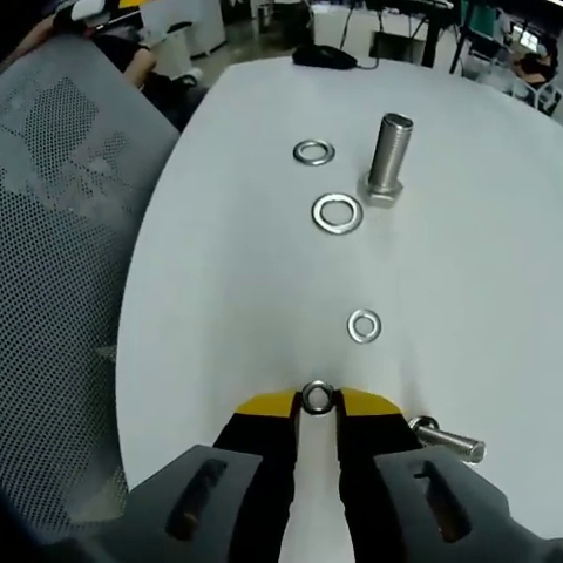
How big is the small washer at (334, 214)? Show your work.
Actual size ≈ 3.5 cm
Opposite edges: (312, 214), (361, 214)
Size in the image = 361 - 312 = 49 px
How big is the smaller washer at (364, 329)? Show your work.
Actual size ≈ 1.9 cm
Opposite edges: (364, 310), (364, 343)
Size in the image = 343 - 310 = 33 px
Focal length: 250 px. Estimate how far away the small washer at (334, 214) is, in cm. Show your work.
Depth = focal length * actual size / size in the image = 250 * 3.5 / 49 = 17.9 cm
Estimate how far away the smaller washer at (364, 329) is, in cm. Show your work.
Depth = focal length * actual size / size in the image = 250 * 1.9 / 33 = 14.4 cm
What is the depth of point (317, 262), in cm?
15.6
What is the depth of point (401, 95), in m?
0.25
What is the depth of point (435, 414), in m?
0.12
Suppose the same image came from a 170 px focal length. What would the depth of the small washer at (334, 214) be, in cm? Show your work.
Depth = focal length * actual size / size in the image = 170 * 3.5 / 49 = 12.1 cm
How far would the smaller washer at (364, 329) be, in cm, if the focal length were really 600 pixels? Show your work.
Depth = focal length * actual size / size in the image = 600 * 1.9 / 33 = 34.5 cm
